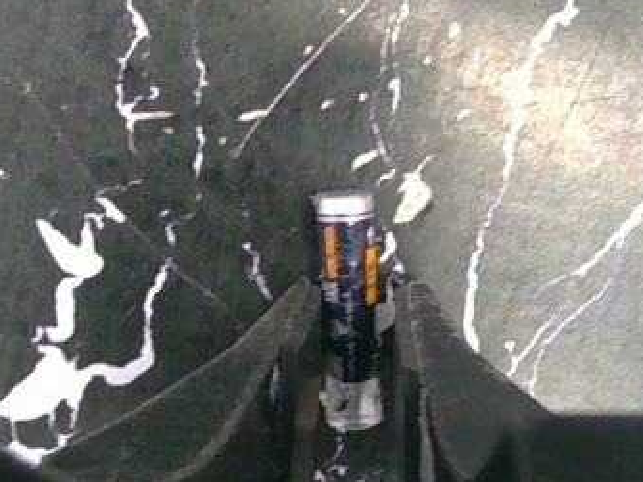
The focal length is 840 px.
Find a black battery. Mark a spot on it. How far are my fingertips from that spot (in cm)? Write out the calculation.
Where the fingertips would meet: pixel (352, 303), depth: about 14.9 cm
Black battery: pixel (346, 229), depth: about 14.6 cm
Forward = object depth - fingertip depth = 14.6 - 14.9 = -0.3 cm
Right of the fingertips: about -0.1 cm
Down from the fingertips: about -1.3 cm
Straight-line distance = sqrt(forward^2 + right^2 + down^2) = sqrt((-0.3)^2 + (-0.1)^2 + (-1.3)^2) = 1.3 cm
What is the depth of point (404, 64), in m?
0.149
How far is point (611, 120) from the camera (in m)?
0.151
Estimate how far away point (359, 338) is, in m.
0.150
